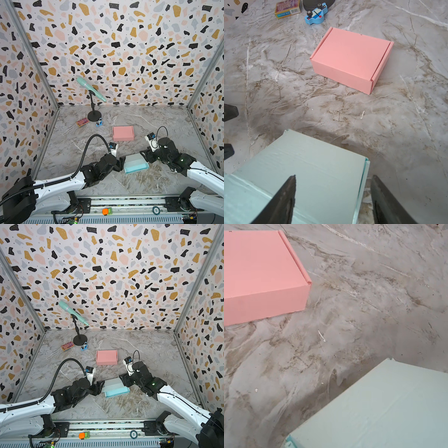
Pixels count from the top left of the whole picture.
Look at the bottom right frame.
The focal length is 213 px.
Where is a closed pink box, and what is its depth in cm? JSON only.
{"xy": [232, 277], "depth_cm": 23.6}
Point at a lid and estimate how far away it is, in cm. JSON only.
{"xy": [396, 422], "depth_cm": 16.3}
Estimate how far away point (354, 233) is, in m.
0.439
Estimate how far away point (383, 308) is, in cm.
35.4
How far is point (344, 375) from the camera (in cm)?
27.0
